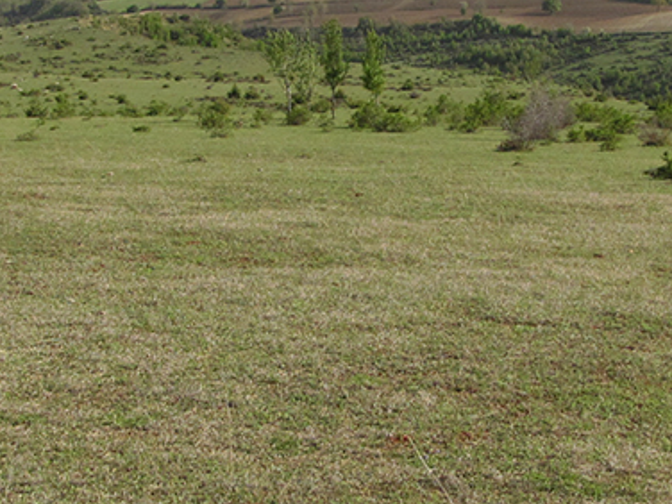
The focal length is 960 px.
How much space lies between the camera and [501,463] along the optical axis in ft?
25.1

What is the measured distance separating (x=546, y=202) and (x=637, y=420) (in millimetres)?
12187

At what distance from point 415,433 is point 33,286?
6293mm

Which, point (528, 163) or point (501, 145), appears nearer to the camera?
point (528, 163)

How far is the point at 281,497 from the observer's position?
6995 millimetres

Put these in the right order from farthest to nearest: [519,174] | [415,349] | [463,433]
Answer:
[519,174]
[415,349]
[463,433]

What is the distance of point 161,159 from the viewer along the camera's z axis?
27.1m

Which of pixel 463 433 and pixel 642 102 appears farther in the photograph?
pixel 642 102

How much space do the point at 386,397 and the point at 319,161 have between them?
1974 centimetres

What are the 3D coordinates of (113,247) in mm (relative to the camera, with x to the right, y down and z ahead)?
(-3370, -94, 14710)

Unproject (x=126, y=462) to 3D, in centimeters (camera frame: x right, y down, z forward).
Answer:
(-159, 158, 751)

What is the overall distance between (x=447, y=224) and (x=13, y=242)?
7490mm

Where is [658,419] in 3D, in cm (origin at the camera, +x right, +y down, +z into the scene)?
(283, 145, 855)

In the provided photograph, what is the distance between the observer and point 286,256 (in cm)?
1458

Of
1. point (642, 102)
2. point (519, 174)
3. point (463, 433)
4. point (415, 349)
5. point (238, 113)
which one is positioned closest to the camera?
point (463, 433)

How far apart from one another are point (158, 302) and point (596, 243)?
7728 mm

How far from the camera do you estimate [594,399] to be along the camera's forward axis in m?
9.01

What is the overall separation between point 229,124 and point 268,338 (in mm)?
32929

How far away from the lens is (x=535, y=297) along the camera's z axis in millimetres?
12336

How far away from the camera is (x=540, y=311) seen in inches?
461

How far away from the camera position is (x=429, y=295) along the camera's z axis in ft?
40.5

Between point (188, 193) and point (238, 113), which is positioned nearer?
point (188, 193)

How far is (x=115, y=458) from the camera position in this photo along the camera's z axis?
7569mm
